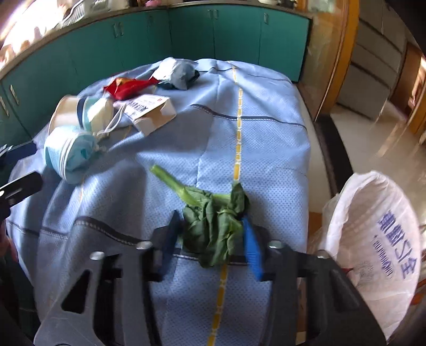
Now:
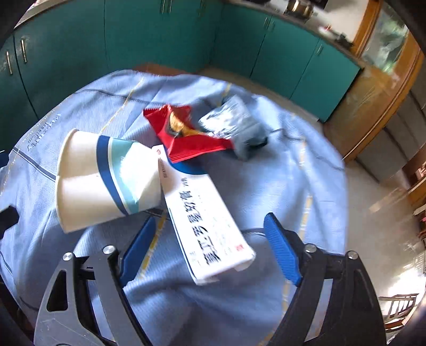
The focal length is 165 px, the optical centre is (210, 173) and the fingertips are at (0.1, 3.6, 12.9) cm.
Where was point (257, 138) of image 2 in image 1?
[188, 73]
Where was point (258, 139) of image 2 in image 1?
[190, 73]
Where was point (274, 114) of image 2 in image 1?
[209, 62]
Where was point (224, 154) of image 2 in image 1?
[169, 90]
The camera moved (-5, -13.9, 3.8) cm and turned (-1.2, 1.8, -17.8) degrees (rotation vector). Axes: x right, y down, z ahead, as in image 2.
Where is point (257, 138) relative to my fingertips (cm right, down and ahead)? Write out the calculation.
In image 1: (188, 73)
Lens distortion: too large to triangulate
Depth by eye ≈ 20.4 cm
Right of the camera ≈ 6.1 cm
Down from the camera ≈ -4.5 cm
From the fingertips = (right, down, depth) - fingertips = (6.1, -4.5, 20.4) - (0.1, 3.6, 12.9) = (6.0, -8.1, 7.5) cm
Between the fingers? no
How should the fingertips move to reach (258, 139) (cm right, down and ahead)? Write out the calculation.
In image 1: (190, 73)
Lens distortion: too large to triangulate
Depth by eye ≈ 20.6 cm
Right of the camera ≈ 6.3 cm
Down from the camera ≈ -4.4 cm
From the fingertips = (right, down, depth) - fingertips = (6.3, -4.4, 20.6) - (0.1, 3.6, 12.9) = (6.2, -8.0, 7.7) cm
Between the fingers? no
